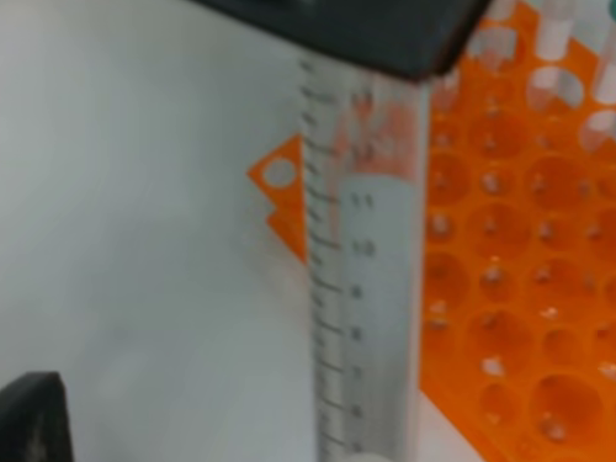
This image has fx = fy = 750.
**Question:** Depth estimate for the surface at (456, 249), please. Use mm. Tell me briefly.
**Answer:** The estimated depth of the surface at (456, 249) from the camera is 357 millimetres.

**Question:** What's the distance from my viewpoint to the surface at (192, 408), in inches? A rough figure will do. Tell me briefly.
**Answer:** The range from the camera to the surface at (192, 408) is 15 inches.

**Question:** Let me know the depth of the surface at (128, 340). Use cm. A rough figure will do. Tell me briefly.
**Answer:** From the viewpoint of this photo, the surface at (128, 340) is 40 centimetres away.

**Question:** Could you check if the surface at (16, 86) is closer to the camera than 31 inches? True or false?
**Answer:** true

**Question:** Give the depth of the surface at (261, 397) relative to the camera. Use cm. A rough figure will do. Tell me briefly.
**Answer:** The camera sees the surface at (261, 397) at a depth of 38 centimetres.

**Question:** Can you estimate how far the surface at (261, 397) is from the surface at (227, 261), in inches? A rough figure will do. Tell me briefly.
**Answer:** distance from the surface at (227, 261) to the surface at (261, 397) is roughly 3 inches

